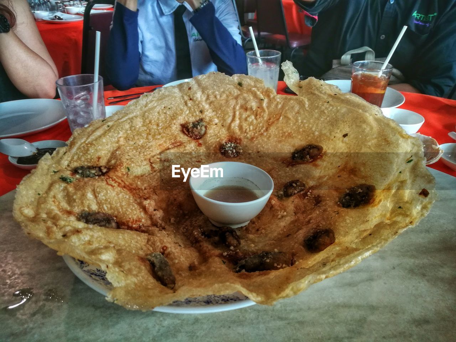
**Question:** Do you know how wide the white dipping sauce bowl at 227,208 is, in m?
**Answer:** 0.096 m

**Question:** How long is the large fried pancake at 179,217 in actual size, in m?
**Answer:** 0.488 m

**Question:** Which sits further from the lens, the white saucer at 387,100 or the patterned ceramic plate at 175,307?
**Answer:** the white saucer

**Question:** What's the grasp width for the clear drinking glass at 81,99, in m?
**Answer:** 0.085 m

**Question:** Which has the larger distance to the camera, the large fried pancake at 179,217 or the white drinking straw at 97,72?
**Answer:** the white drinking straw

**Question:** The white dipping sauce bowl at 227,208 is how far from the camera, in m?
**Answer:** 0.417 m

